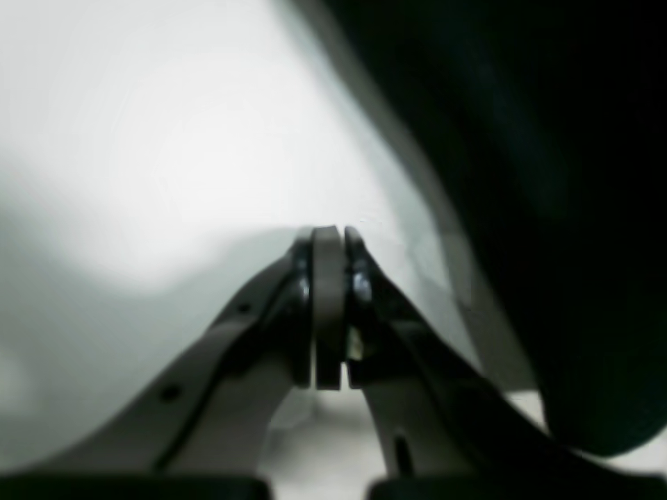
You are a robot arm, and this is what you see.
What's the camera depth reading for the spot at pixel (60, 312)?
Somewhere near 13.4 cm.
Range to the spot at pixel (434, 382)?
6.4 cm from the camera.
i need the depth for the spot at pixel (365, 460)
Depth: 13.9 cm.
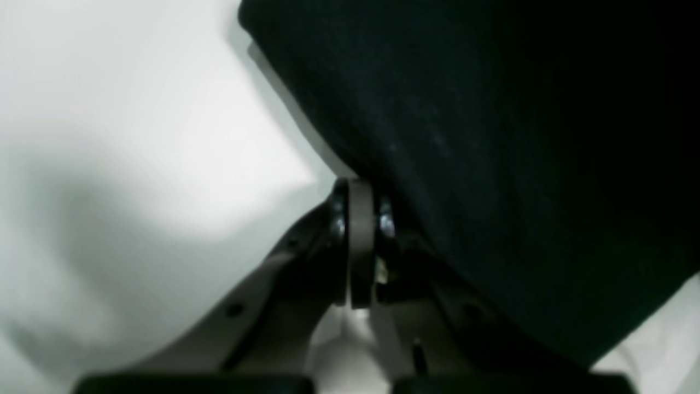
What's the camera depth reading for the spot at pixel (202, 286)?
Somewhere near 12.6 cm.
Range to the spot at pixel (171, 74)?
12.0 cm from the camera.
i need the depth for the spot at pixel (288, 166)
Depth: 12.5 cm.
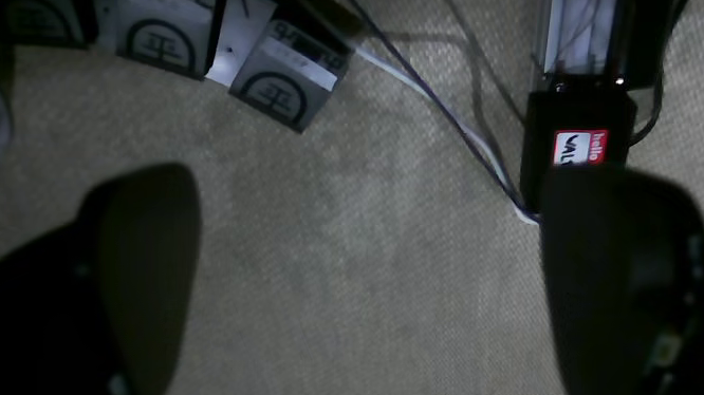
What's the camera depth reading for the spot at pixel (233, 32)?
Somewhere near 57.0 cm.
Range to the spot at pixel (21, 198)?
72.1 cm from the camera.
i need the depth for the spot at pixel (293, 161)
Depth: 67.5 cm.
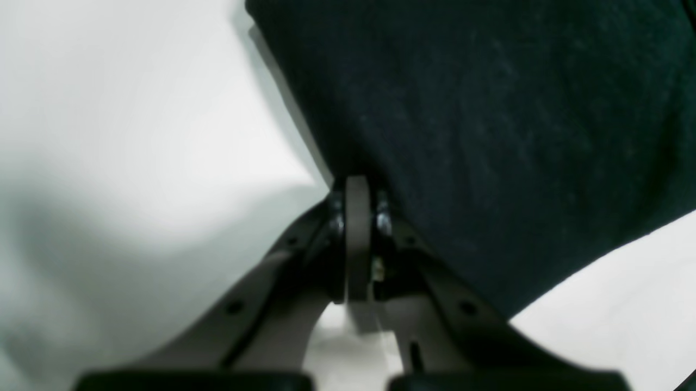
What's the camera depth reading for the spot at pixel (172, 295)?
Somewhere near 13.9 cm.
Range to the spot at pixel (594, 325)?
15.4 cm from the camera.
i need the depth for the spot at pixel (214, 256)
Depth: 14.1 cm.
